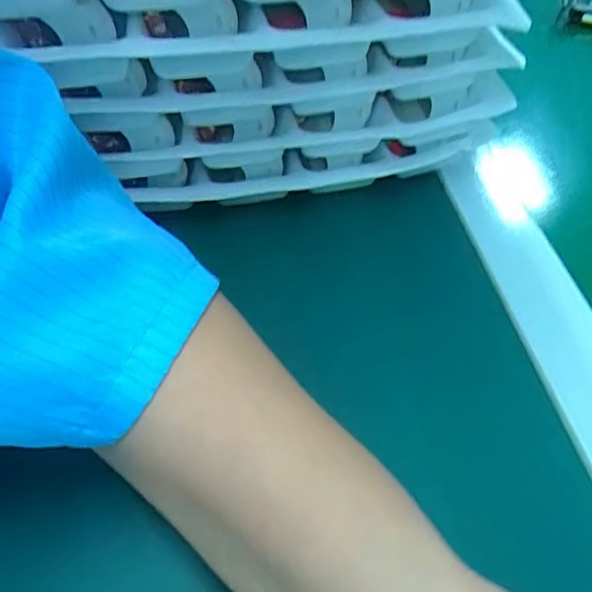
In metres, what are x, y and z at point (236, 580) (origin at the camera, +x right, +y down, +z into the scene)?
(-0.016, 0.079, 0.163)

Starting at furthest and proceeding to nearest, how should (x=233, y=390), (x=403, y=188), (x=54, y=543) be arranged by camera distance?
(x=403, y=188)
(x=54, y=543)
(x=233, y=390)

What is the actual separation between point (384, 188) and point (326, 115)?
0.065 m

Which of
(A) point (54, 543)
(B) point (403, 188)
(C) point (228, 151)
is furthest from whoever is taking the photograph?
(B) point (403, 188)

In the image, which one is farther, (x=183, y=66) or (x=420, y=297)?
(x=420, y=297)

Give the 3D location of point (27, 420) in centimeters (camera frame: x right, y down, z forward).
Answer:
(-7.6, 3.5, 16.6)

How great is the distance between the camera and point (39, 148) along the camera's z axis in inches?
7.71

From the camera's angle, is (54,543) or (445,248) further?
(445,248)

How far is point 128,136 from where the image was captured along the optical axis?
27.1 centimetres

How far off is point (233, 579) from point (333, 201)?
21.3cm

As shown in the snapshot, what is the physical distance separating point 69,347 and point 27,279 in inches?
0.89

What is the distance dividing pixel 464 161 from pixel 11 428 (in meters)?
0.257

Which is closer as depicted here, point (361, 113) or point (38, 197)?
point (38, 197)

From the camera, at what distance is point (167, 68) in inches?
8.95

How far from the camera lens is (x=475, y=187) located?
32.3 centimetres

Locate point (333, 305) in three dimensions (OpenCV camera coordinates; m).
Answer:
(0.026, 0.007, 0.408)

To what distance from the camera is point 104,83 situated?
23.3 cm

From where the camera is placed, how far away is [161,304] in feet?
0.590

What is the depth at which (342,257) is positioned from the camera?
14.72 inches

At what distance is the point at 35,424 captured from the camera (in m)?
0.167

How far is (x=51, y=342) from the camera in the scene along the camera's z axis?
0.535 feet

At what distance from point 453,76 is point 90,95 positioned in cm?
16.4

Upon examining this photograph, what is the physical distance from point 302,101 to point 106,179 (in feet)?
0.306
